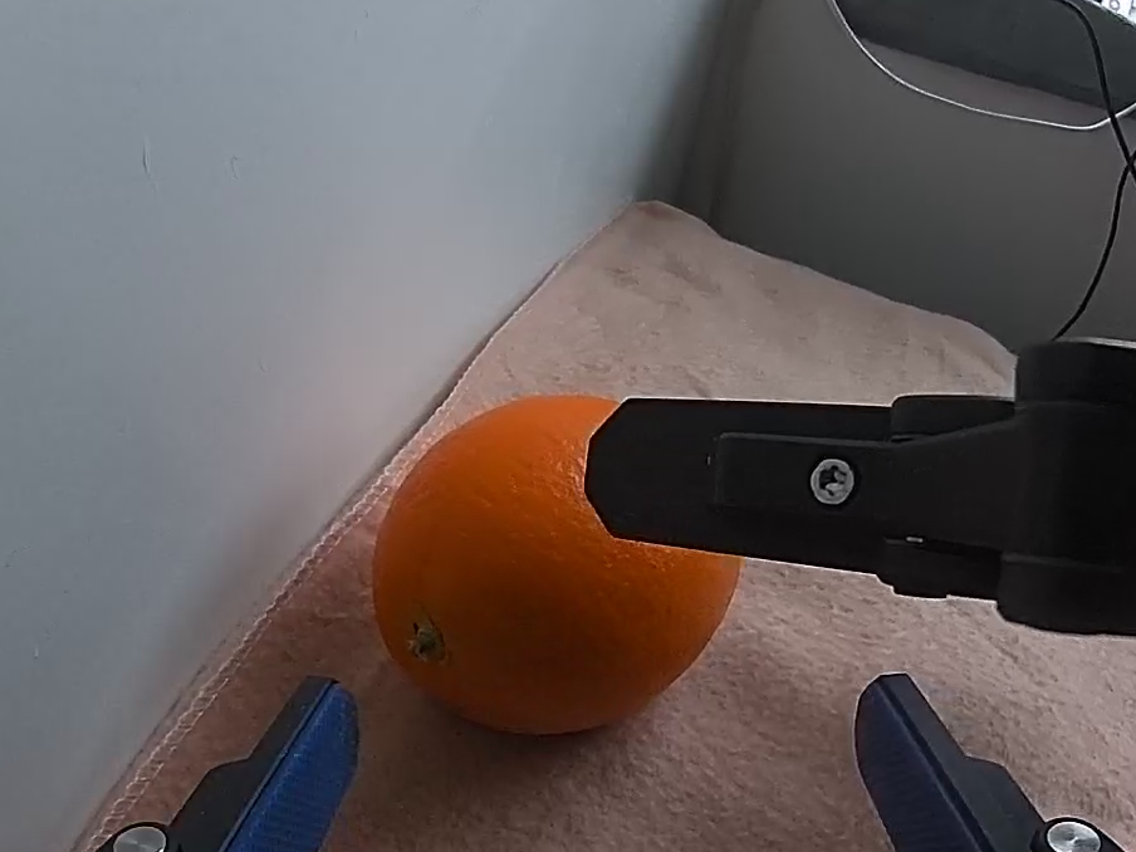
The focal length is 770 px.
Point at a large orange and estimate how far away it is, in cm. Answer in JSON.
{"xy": [537, 621], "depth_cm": 12.0}
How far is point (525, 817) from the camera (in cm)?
13.3
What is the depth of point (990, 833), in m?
0.073
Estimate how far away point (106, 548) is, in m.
0.096
